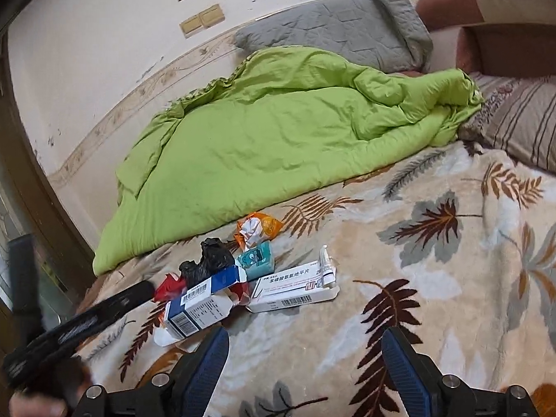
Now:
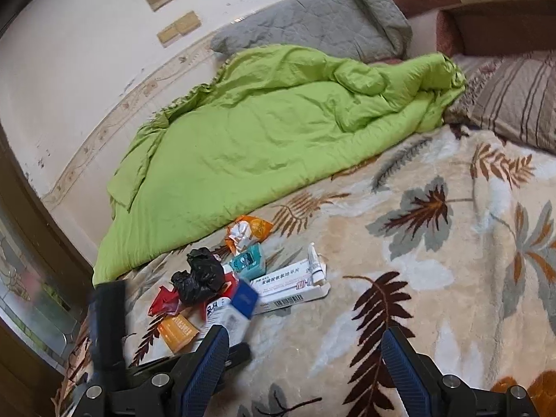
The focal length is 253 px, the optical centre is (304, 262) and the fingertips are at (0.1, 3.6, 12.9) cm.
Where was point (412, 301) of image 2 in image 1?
[421, 309]
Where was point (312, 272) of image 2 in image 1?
[323, 274]
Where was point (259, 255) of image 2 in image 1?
[269, 252]
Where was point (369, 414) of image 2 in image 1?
[374, 416]
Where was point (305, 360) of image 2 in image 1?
[312, 359]
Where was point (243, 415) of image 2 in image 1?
[246, 410]
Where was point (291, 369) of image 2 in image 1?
[297, 367]
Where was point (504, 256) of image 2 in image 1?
[511, 272]
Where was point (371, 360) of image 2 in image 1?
[379, 363]
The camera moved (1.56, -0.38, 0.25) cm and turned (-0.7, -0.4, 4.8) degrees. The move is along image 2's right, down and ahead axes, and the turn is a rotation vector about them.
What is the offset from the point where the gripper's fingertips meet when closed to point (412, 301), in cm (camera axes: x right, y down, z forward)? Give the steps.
Match in image 1: (421, 309)
Lens distortion: too large to triangulate
Estimated depth ~ 21.4 cm
Right of the camera ~ 9.8 cm
Down from the camera ~ 3.5 cm
Offset = (right, down, depth) - fingertips = (9.8, 3.5, 21.4) - (0.1, 3.6, 12.9) = (9.7, -0.1, 8.5) cm
Between the fingers? no
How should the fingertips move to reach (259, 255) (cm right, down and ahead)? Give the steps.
Match in image 1: (269, 252)
Lens distortion: too large to triangulate
Estimated depth ~ 36.5 cm
Right of the camera ~ -6.7 cm
Down from the camera ~ -1.1 cm
Offset = (right, down, depth) - fingertips = (-6.7, -1.1, 36.5) - (0.1, 3.6, 12.9) = (-6.8, -4.7, 23.6) cm
Between the fingers? no
